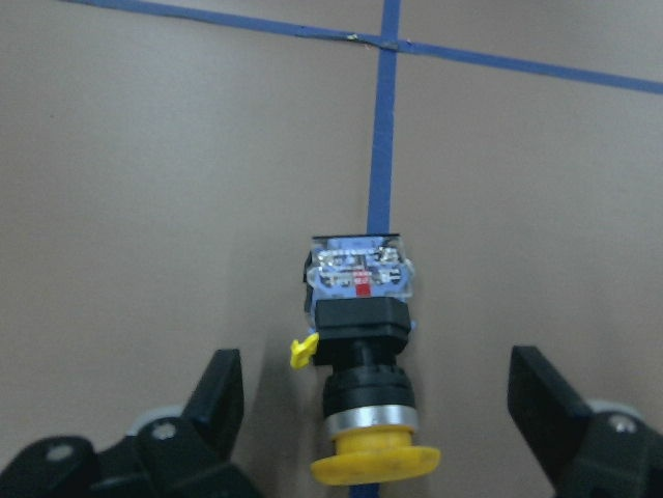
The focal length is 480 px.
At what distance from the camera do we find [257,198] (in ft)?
0.694

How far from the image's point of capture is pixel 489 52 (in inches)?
10.97

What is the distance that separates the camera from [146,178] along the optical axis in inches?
8.21

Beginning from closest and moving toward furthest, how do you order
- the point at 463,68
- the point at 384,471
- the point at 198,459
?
the point at 198,459, the point at 384,471, the point at 463,68

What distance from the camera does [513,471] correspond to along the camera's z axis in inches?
6.39

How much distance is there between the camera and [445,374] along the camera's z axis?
0.585ft

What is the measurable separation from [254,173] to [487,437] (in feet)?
0.471

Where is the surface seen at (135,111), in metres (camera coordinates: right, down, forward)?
(-0.095, -0.064, 0.226)

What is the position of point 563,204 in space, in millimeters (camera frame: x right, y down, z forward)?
(109, -21, 231)

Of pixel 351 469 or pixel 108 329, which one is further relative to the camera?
pixel 108 329

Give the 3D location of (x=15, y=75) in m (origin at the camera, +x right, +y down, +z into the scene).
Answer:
(-0.154, -0.083, 0.229)

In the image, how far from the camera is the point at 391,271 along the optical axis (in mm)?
162

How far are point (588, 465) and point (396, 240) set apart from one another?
0.100 m

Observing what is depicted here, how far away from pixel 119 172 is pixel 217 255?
0.060 meters

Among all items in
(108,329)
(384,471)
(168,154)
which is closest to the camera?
(384,471)

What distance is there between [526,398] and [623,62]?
26.4 centimetres

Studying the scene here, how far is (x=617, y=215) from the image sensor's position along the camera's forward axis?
231mm

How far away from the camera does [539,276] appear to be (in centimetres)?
20.7

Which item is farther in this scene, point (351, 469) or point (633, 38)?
point (633, 38)

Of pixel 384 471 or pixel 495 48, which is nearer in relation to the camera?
pixel 384 471

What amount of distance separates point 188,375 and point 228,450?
0.178 feet

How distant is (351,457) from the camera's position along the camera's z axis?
0.129 meters

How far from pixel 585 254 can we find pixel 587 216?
23 millimetres
